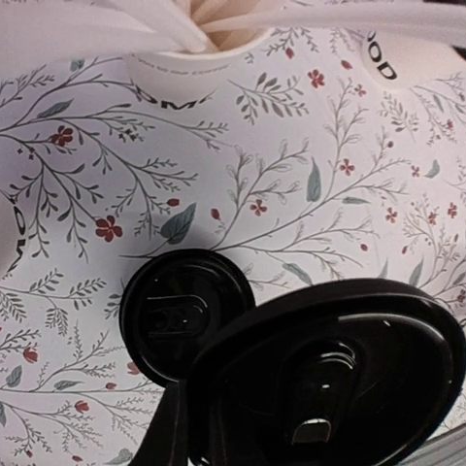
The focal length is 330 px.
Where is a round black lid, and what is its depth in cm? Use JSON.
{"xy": [190, 291], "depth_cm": 19.7}
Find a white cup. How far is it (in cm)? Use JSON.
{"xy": [401, 62], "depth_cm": 21.2}
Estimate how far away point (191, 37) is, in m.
0.12
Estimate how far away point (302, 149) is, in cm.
24.6
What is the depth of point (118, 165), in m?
0.23
